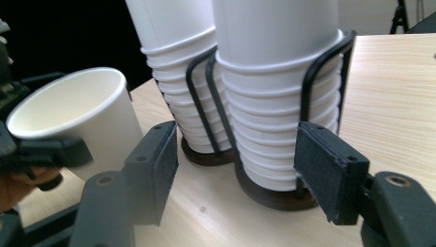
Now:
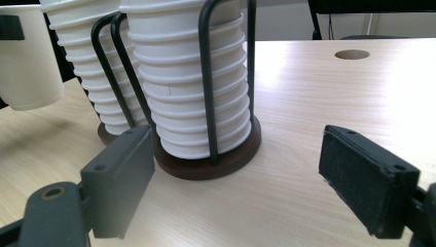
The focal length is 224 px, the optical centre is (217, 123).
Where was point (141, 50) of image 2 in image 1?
[236, 98]
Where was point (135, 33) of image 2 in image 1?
[232, 84]
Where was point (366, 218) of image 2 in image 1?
on the gripper
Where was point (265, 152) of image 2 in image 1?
hidden
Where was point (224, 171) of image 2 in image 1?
[308, 205]
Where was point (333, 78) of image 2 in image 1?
[432, 92]
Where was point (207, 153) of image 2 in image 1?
[291, 188]
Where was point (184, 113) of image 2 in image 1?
[274, 155]
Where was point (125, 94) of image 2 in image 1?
[210, 120]
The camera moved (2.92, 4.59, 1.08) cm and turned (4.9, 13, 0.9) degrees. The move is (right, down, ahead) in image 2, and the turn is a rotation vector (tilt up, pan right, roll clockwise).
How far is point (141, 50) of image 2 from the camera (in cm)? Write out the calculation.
Match in image 1: (236, 98)
Lens distortion: small
With the camera's turn undone = (236, 98) rotated by (-4.9, -13, -0.9) degrees = (185, 117)
Shift in y = 117 − 50 = 67 px
Pixels from centre = 117 − 123 = -6 px
Depth = (focal length × move down − pixels from centre × move ahead) / shift = (224 × 4.59 − (-6) × 1.08) / 67 = (1028.16 − (-6.48)) / 67 = 1034.64 / 67 = 15.4 cm
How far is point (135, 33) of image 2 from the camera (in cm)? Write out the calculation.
Match in image 1: (232, 84)
Lens distortion: small
With the camera's turn undone = (232, 84) rotated by (-4.9, -13, -0.9) degrees = (180, 103)
Shift in y = 103 − 33 = 70 px
Pixels from centre = 103 − 123 = -20 px
Depth = (focal length × move down − pixels from centre × move ahead) / shift = (224 × 4.59 − (-20) × 1.08) / 70 = (1028.16 − (-21.6)) / 70 = 1049.76 / 70 = 15.0 cm
